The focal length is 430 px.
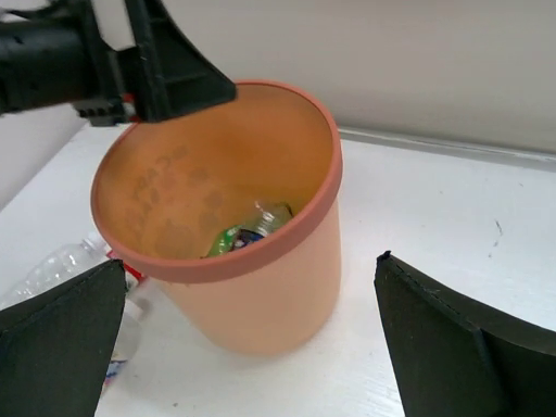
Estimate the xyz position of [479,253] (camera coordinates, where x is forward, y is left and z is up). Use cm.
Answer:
(56.5, -26.2, -5.9)

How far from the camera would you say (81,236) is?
28.02 inches

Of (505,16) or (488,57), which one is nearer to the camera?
(505,16)

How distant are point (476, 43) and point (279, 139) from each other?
1.008ft

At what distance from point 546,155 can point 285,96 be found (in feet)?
1.454

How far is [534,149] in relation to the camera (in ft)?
2.168

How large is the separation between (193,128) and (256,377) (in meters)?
0.305

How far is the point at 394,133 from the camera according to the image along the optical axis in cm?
74.5

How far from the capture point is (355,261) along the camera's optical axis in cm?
58.9

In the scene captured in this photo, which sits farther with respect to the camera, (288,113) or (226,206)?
(226,206)

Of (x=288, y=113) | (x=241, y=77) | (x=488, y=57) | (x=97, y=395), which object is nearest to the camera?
(x=97, y=395)

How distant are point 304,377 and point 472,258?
10.43 inches

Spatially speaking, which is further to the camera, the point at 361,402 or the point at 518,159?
the point at 518,159

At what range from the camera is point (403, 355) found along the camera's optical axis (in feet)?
0.392

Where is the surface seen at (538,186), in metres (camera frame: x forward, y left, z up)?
(0.617, -0.370, 0.032)

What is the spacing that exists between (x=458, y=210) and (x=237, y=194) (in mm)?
313

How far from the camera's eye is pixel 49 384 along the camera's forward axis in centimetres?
9.5

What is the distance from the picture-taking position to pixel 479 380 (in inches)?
3.05

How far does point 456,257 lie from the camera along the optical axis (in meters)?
0.567

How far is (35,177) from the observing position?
839 millimetres

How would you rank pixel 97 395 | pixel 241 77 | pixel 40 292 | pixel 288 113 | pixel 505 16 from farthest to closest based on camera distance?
pixel 241 77 → pixel 40 292 → pixel 505 16 → pixel 288 113 → pixel 97 395

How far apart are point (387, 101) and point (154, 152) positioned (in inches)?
15.95

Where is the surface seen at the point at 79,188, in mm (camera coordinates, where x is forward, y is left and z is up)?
(791, 372, 38)
